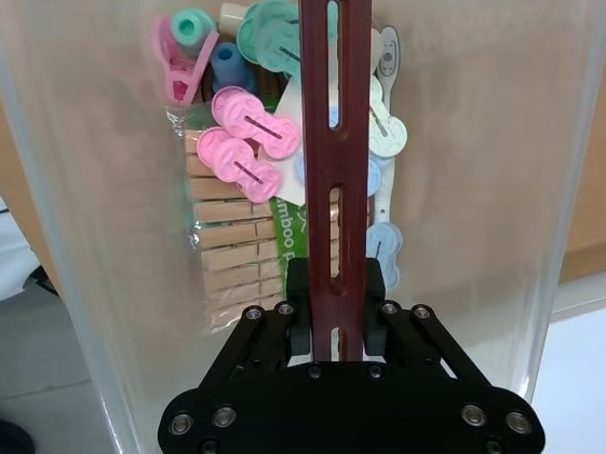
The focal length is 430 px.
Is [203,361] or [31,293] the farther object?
[31,293]

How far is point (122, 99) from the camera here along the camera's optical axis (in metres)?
0.284

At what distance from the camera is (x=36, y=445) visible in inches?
40.77

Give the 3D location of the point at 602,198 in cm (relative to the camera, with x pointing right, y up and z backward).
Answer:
(25.4, 2.4, -35.5)

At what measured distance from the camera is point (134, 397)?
1.237ft

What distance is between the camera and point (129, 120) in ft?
0.952

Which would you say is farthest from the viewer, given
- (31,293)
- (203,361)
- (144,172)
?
(31,293)

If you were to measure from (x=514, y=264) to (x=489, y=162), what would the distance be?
102 mm

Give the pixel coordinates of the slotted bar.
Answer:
[334, 98]

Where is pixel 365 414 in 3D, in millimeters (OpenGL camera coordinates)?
(16, -48, -108)

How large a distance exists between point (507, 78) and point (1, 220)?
0.505 metres

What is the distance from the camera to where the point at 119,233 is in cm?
32.1

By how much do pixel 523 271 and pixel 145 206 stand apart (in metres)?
0.325

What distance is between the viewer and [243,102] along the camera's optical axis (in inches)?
9.24

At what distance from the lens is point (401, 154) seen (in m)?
0.322

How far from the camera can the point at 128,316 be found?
0.350m

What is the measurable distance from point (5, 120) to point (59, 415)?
3.202 feet

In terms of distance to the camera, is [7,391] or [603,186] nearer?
[603,186]
